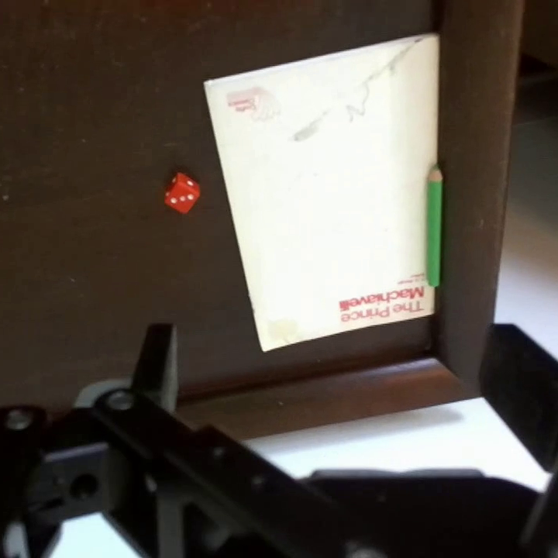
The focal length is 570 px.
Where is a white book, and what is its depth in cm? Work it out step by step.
Position in the image: (325, 121)
Endpoints: (233, 216), (427, 174)
Size in pixels = √((427 − 233)² + (216 − 174)²) = 198 px
Actual size ≈ 11.7 cm
Depth = focal length × actual size / size in pixels = 570 × 11.7 / 198 = 33.7 cm
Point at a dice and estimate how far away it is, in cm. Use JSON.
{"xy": [184, 188], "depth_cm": 33.6}
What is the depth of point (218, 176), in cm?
33.5
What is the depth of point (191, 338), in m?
0.404
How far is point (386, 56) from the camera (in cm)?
29.9
